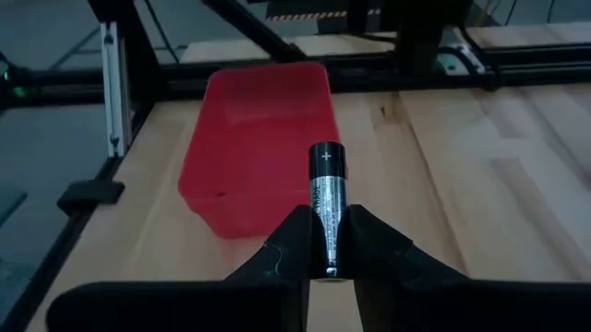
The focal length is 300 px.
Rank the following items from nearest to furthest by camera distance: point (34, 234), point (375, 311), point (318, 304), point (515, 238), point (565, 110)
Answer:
point (375, 311), point (318, 304), point (515, 238), point (34, 234), point (565, 110)

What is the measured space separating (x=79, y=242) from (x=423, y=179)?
33.1 cm

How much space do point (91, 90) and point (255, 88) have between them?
250 millimetres

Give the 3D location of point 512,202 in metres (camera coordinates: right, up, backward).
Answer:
(0.196, -0.031, -0.272)

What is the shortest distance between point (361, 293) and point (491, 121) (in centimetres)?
35.0

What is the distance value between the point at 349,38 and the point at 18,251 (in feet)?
1.677

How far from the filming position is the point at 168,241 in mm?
267

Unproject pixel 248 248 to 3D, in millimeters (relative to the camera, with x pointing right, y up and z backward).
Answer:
(-42, -69, -257)

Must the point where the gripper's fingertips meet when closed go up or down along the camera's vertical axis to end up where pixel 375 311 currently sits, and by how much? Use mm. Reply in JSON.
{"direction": "down", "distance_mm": 18}

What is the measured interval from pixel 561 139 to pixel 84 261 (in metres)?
0.492

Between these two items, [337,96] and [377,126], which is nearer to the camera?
[377,126]

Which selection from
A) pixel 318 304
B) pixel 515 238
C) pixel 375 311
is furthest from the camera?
pixel 515 238

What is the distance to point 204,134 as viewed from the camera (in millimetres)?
286

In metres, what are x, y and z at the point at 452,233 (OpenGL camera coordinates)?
(0.132, -0.056, -0.255)

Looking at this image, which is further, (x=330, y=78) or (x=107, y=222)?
(x=330, y=78)

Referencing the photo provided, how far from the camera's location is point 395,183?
0.295m

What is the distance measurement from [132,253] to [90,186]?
0.098 meters

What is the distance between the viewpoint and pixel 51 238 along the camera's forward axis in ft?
0.925

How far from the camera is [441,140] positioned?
0.333m

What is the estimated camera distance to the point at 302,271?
0.064 metres

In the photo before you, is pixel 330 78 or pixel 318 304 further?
pixel 330 78

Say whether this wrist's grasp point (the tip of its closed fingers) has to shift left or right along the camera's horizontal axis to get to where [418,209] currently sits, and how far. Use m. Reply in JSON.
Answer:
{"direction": "right", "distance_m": 0.100}

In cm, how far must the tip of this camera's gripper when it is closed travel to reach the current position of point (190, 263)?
18.5

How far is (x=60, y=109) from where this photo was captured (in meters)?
0.428

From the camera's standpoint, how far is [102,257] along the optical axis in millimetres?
260

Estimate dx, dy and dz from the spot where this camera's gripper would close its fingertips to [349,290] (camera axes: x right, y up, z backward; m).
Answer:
(0.029, -0.074, -0.119)

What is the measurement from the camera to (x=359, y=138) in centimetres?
34.3
